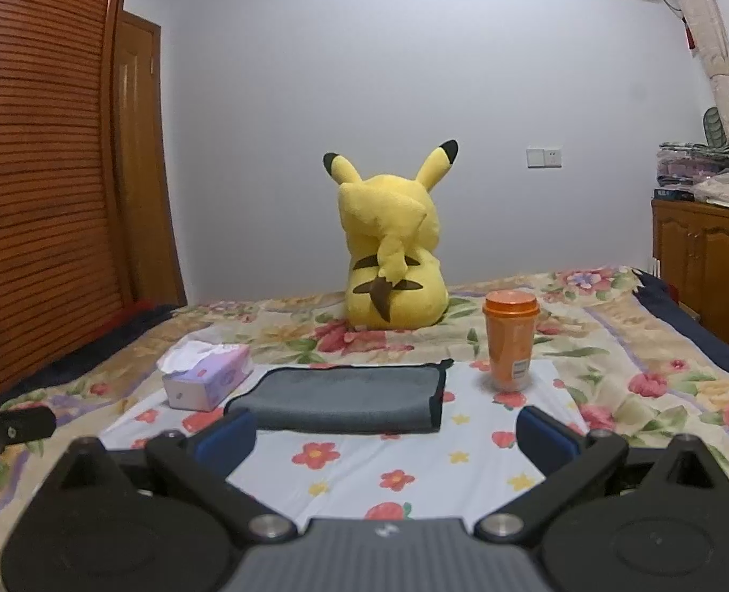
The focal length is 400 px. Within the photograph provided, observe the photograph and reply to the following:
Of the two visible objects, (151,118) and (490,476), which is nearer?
(490,476)

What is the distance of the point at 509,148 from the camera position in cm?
166.9

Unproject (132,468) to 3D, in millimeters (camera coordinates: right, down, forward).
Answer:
(-56, 40, 76)

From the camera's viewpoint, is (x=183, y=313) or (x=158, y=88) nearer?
(x=183, y=313)

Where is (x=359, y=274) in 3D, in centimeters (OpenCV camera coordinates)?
(-1.1, -5.0, 90.3)

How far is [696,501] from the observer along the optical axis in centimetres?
4.4

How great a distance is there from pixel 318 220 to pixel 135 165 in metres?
1.027

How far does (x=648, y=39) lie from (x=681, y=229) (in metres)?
1.055

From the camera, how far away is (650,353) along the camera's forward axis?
0.589m

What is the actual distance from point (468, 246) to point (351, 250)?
1.022 m

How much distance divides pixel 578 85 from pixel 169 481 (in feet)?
6.831

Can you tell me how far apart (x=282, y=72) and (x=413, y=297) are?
5.069 feet

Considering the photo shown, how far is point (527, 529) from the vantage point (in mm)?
51

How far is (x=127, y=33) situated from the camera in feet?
4.896

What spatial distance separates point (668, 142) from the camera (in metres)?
1.392

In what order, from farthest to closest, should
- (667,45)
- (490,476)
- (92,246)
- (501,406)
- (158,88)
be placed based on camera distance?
(158,88) → (667,45) → (92,246) → (501,406) → (490,476)

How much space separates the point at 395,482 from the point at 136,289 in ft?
3.409

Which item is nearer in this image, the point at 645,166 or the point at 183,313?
the point at 183,313

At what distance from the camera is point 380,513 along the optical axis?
1.086 ft

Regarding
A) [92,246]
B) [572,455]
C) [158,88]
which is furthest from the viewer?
[158,88]

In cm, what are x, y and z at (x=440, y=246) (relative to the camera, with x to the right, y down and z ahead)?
(36.0, -23.7, 184.9)

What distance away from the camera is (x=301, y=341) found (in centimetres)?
87.9

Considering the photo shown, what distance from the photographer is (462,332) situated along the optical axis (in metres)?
0.816
